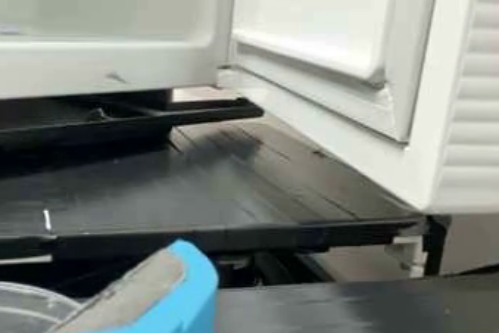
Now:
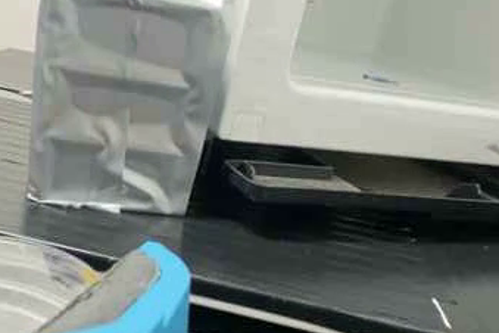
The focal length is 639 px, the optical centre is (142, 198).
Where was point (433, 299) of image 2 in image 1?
[44, 211]
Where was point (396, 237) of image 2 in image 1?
[32, 170]
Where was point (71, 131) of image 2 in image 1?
out of view
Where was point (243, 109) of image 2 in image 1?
out of view
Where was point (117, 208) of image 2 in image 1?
out of view
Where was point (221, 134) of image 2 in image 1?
out of view
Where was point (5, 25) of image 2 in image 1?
out of view
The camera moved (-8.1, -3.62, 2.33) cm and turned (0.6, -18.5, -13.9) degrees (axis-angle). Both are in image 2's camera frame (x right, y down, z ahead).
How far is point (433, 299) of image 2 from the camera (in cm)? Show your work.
In image 1: (44, 211)
Lens distortion: small
Without the rotation = (44, 211) rotated by (-0.6, 18.5, 13.9) degrees = (249, 219)
Parallax in x = 249 - 433 = -184 px
Pixels from centre = 249 - 142 = 107 px
Depth = (focal length * move right - pixels from centre * move ahead) / parallax = (639 * (-8.1) - 107 * 2.33) / (-184) = (-5175.9 - 249.31) / (-184) = -5425.21 / (-184) = 29.5 cm
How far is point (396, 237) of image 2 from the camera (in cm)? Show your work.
In image 1: (32, 170)
Lens distortion: small
Without the rotation = (32, 170) rotated by (-0.6, 18.5, 13.9) degrees = (247, 176)
Parallax in x = 247 - 396 = -149 px
Pixels from centre = 247 - 142 = 105 px
Depth = (focal length * move right - pixels from centre * move ahead) / parallax = (639 * (-8.1) - 105 * 2.33) / (-149) = (-5175.9 - 244.65) / (-149) = -5420.55 / (-149) = 36.4 cm
